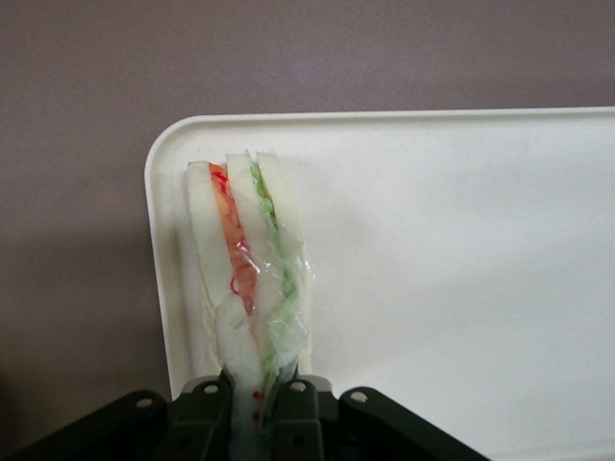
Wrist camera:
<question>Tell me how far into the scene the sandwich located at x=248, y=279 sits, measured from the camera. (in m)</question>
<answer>Approximately 0.154 m.</answer>
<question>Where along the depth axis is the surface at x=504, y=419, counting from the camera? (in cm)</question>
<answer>Looks like 27.4 cm.</answer>
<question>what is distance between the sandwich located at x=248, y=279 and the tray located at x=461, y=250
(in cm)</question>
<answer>About 15.5 cm apart.</answer>
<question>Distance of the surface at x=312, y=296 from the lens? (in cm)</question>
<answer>Roughly 23.7 cm from the viewpoint.</answer>
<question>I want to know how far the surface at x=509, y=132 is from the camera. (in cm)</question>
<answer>Roughly 23.4 cm.</answer>
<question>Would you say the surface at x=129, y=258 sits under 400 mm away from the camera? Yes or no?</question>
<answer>yes</answer>
